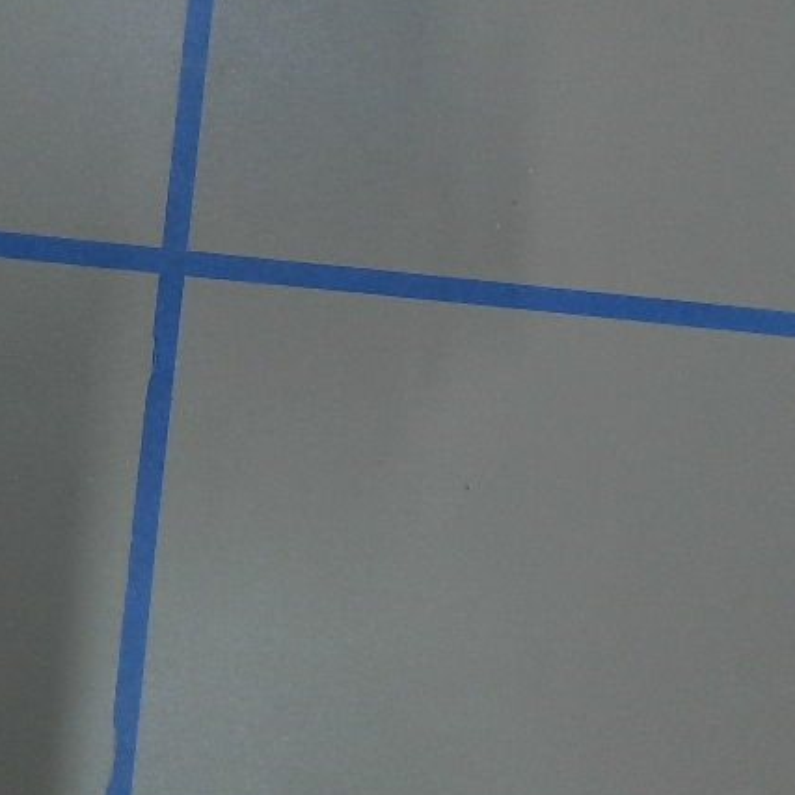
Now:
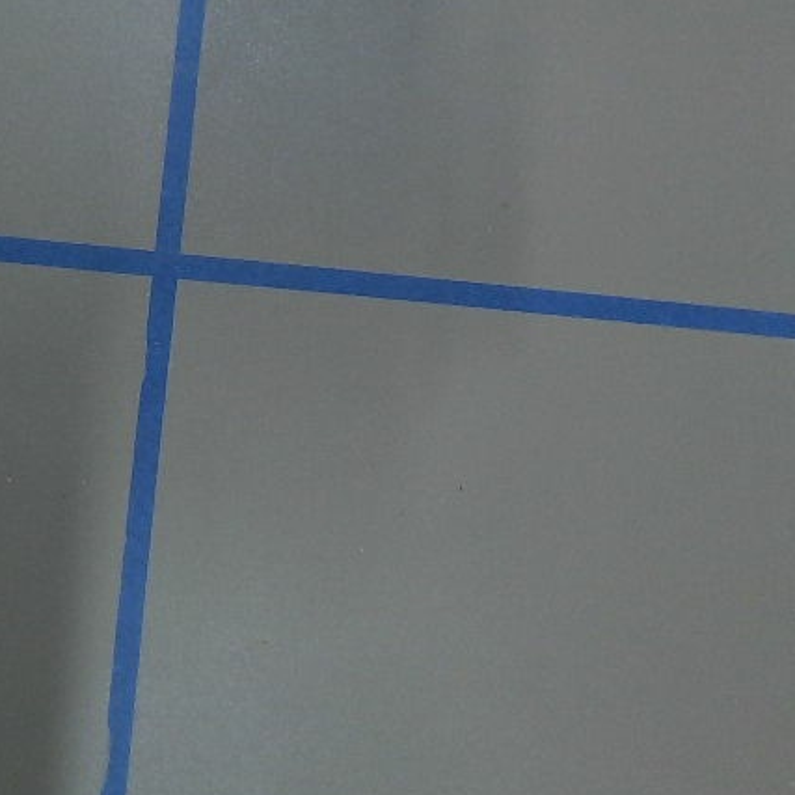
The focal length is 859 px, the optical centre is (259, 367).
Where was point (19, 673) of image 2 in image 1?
[25, 670]
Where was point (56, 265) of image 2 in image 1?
[63, 261]
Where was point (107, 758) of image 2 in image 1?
[112, 756]
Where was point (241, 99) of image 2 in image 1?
[248, 95]
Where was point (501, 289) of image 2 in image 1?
[510, 287]
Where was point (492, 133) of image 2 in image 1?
[501, 130]
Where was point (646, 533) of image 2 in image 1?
[654, 532]
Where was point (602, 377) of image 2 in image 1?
[610, 375]
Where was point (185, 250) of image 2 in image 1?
[192, 247]
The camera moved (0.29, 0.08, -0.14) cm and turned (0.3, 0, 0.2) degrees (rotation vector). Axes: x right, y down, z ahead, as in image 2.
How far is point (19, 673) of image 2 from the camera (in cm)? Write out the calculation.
Match in image 1: (25, 670)
Lens distortion: small
Without the rotation = (25, 670) rotated by (-0.3, 0, -0.2) degrees = (26, 676)
Disparity in x = 26 - 19 = 7 px, too small to triangulate
Depth ~ 33.2 cm
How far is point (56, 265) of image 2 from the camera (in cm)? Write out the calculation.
Match in image 1: (63, 261)
Lens distortion: small
Without the rotation = (63, 261) rotated by (-0.3, 0, -0.2) degrees = (63, 266)
Disparity in x = 63 - 56 = 7 px, too small to triangulate
Depth ~ 33.5 cm
